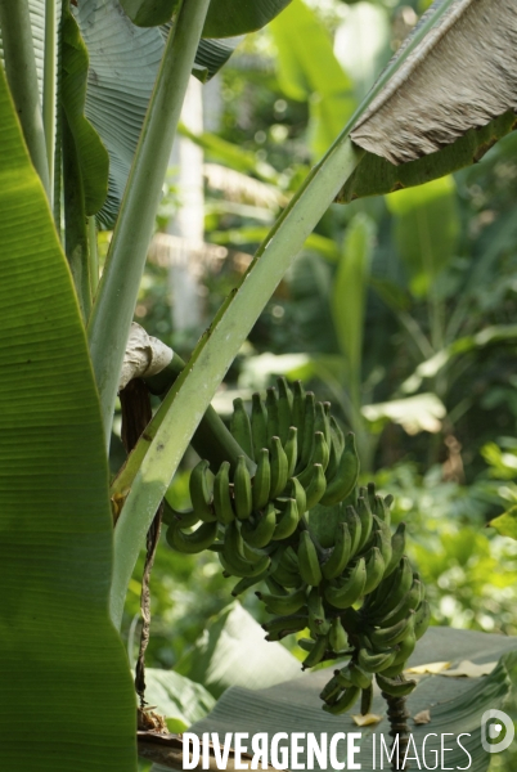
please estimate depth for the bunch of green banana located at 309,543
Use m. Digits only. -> 2.213
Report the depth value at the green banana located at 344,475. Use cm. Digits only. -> 228.2
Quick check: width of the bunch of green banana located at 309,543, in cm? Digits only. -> 32.4
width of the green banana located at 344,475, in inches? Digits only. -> 1.6
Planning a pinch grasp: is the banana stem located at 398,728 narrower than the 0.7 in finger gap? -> no
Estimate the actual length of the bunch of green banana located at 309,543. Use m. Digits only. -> 0.600
